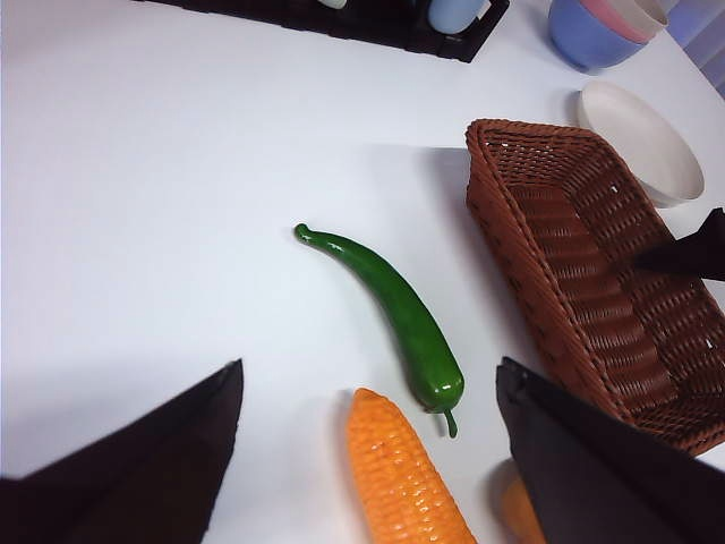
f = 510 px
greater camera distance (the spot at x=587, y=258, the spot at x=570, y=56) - the spot at x=570, y=56
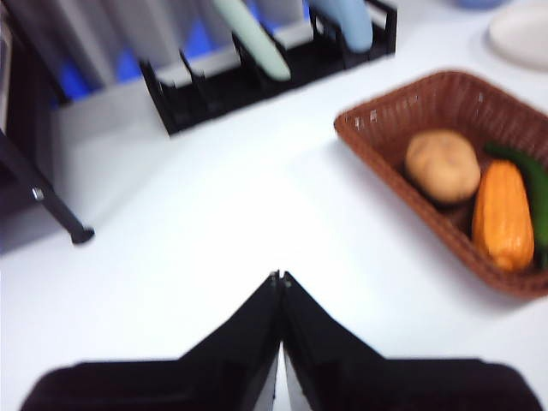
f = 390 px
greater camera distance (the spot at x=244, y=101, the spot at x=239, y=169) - the spot at x=244, y=101
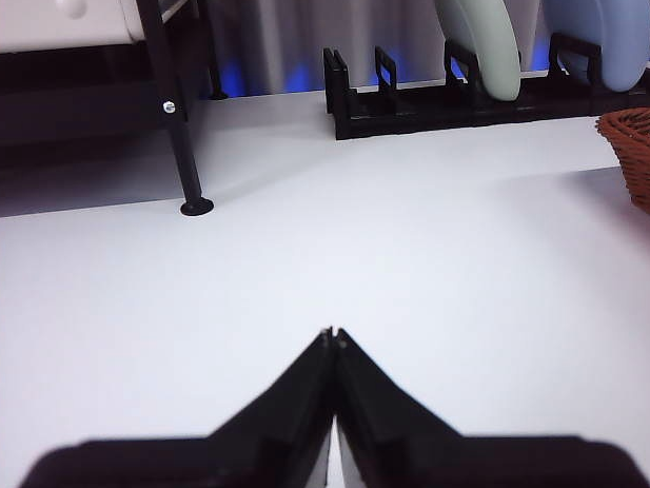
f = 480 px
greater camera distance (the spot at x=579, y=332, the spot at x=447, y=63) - the spot at x=447, y=63
